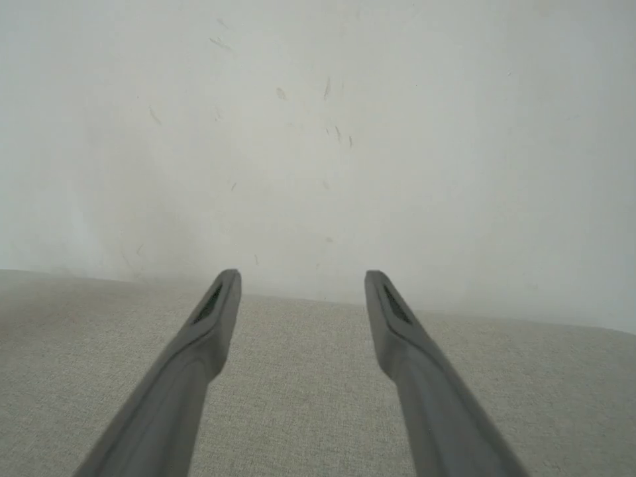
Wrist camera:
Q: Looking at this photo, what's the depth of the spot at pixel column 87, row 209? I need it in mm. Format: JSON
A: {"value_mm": 578}
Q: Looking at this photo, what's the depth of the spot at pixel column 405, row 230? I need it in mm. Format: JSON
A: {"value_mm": 503}
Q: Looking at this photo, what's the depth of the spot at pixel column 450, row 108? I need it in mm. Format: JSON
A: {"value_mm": 426}
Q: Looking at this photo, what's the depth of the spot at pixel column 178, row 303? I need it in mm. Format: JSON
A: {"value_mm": 412}
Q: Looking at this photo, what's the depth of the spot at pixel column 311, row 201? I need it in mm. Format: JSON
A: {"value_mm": 507}
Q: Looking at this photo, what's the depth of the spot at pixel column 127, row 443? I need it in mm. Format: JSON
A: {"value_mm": 56}
